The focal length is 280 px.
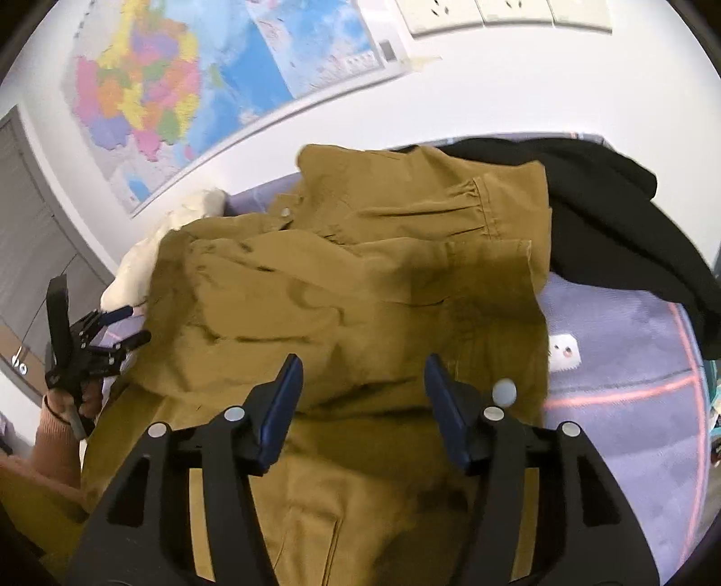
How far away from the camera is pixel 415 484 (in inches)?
4.37

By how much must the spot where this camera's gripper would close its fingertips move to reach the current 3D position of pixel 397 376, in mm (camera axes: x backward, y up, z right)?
(-20, -10, 20)

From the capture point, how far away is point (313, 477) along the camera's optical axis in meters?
0.126

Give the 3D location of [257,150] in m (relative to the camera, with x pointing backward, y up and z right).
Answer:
(-0.397, 0.239, -0.172)

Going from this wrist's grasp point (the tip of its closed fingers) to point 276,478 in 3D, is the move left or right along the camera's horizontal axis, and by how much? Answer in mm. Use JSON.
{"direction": "left", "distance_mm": 50}

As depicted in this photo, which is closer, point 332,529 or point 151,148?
point 332,529

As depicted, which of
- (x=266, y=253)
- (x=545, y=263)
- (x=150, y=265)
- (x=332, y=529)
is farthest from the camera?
(x=150, y=265)

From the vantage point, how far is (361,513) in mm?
106

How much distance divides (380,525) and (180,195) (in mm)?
709

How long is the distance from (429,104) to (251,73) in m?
0.255

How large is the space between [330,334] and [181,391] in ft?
0.518

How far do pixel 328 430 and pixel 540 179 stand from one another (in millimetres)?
199

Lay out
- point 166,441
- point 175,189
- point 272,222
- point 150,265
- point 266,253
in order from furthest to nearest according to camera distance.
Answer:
point 175,189 > point 150,265 > point 272,222 > point 266,253 > point 166,441

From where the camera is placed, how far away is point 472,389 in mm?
87

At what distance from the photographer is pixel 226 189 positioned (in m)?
0.487

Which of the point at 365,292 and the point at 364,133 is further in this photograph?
the point at 364,133

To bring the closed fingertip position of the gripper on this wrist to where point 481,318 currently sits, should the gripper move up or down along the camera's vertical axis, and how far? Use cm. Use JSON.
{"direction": "up", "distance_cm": 2.3}

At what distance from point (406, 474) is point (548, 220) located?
0.529 feet

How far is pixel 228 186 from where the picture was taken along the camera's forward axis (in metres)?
0.479

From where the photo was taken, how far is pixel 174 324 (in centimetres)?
26.7

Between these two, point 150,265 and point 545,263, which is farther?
point 150,265

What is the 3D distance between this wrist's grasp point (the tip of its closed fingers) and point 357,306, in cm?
5.5

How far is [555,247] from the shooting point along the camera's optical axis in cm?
15.0

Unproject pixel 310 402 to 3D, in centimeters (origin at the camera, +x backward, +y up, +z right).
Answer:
(-16.0, -6.8, -3.1)

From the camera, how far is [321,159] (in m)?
0.278

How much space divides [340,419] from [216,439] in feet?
0.333

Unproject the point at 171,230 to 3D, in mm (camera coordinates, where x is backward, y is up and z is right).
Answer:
(-345, 96, -292)
